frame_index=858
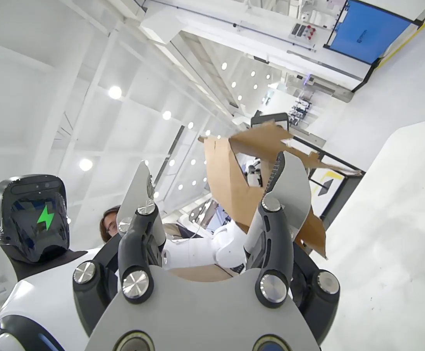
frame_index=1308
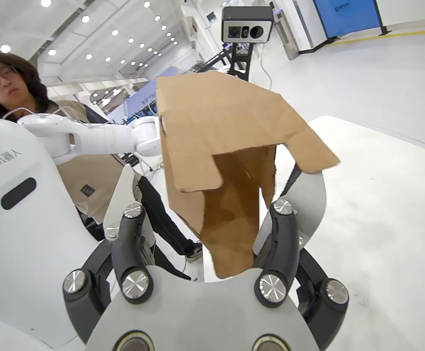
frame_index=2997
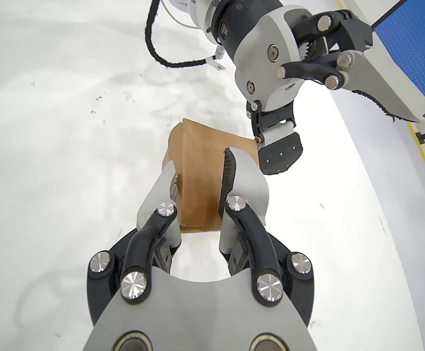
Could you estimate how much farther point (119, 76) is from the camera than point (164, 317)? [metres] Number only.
0.19
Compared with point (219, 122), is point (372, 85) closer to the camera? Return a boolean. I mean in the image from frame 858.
True
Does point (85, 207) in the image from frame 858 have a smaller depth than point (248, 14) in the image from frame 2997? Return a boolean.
False
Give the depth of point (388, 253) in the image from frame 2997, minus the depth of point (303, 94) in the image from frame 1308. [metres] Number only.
-2.12
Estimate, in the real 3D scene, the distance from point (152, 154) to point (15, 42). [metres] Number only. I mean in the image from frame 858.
2.80
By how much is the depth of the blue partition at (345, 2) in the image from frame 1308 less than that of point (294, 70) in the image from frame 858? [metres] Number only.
0.98
